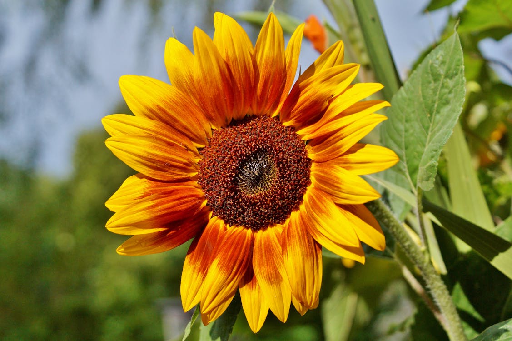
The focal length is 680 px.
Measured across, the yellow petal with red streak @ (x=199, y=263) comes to 1.2 centimetres.
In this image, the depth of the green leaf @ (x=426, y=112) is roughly 32.2 centimetres.
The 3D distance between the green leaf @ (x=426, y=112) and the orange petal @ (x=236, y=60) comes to 9.4 centimetres.
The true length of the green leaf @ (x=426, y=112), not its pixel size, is 7.6 centimetres.
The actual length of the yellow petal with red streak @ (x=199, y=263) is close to 4.7 centimetres.
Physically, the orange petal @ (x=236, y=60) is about 4.8 centimetres in length.
